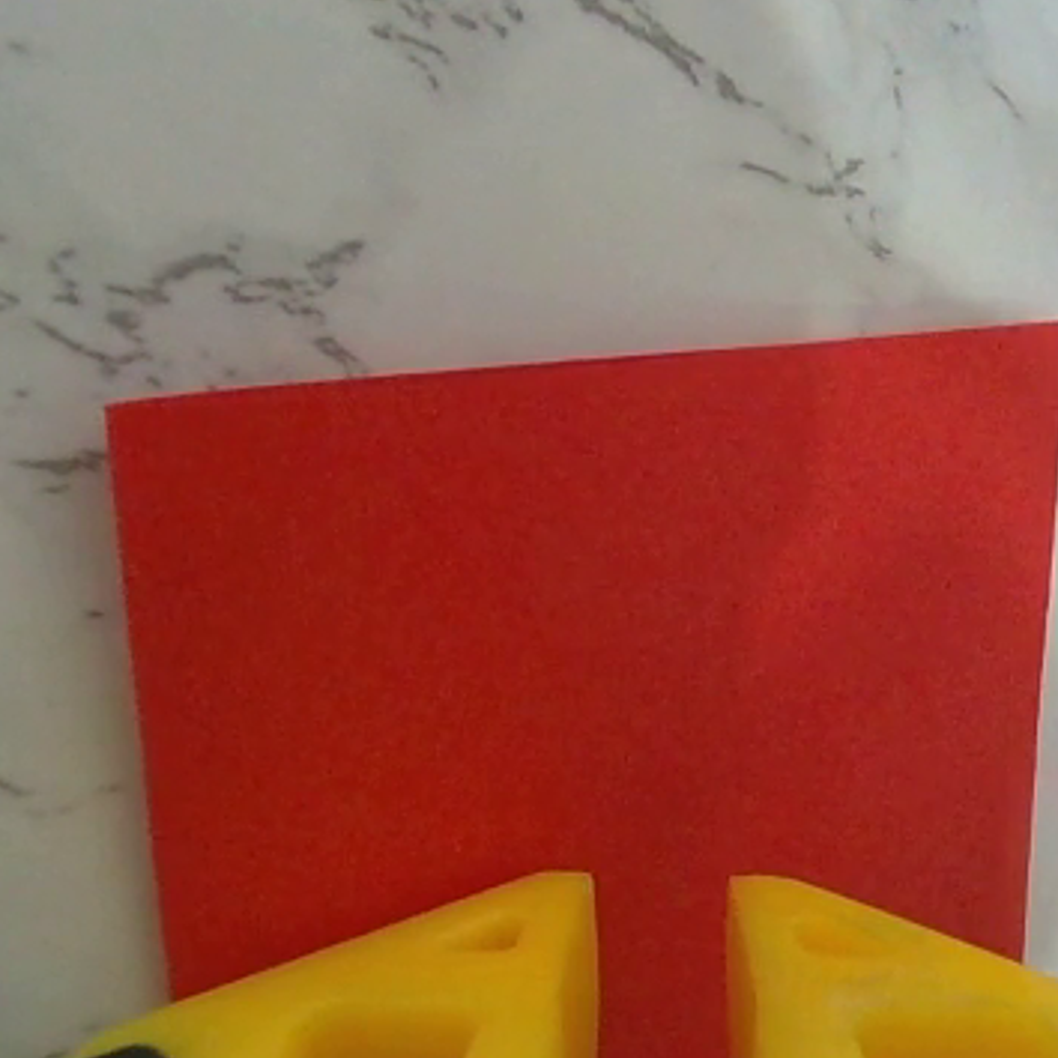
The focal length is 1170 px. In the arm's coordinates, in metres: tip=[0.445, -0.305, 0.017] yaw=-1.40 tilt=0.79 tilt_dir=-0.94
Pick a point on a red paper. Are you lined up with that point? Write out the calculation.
Red paper: at (659, 623)
Where the gripper would land, going straight down: (634, 920)
Error right in the picture: about 0.002 m
Error up in the picture: about 0.025 m
Picture right, in the arm's axes = (cos(yaw), sin(yaw)) = (cos(-1.40), sin(-1.40)) = (0.170, -0.985)
Picture up, in the arm's axes = (-sin(yaw), cos(yaw)) = (0.985, 0.170)
Move = error right * picture right + error up * picture up = 0.002 * (0.170, -0.985) + 0.025 * (0.985, 0.170) = (0.025, 0.002) m
New position = tip + move = (0.445, -0.305) + (0.025, 0.002) = (0.470, -0.303) m
Length of the move = sqrt(0.025^2 + 0.002^2) = 0.025 m
Lined up (within 0.02 m)? 0.025 >= 0.02, so no
